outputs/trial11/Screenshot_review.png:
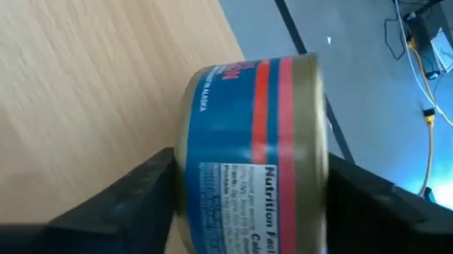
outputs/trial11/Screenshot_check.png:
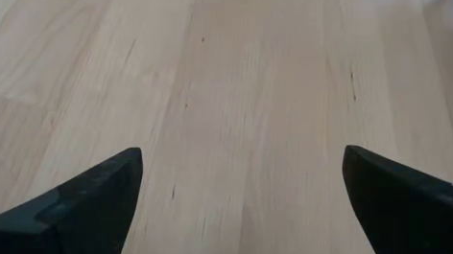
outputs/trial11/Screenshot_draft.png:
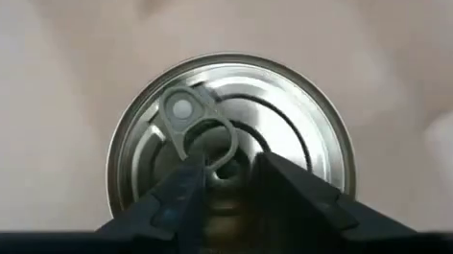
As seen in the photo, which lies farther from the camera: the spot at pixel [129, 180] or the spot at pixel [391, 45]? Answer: The spot at pixel [391, 45].
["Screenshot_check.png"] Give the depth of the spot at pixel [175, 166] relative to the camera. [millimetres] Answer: About 147 millimetres.
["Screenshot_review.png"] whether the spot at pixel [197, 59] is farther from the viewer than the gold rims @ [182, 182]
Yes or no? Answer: Yes.
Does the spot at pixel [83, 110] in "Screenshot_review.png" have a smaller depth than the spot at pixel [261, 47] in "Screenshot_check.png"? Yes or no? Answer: Yes.
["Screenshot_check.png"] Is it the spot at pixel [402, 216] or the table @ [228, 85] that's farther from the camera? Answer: The table @ [228, 85].
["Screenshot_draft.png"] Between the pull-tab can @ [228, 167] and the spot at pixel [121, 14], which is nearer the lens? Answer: The pull-tab can @ [228, 167].
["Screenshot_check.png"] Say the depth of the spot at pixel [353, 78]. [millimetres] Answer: About 209 millimetres.
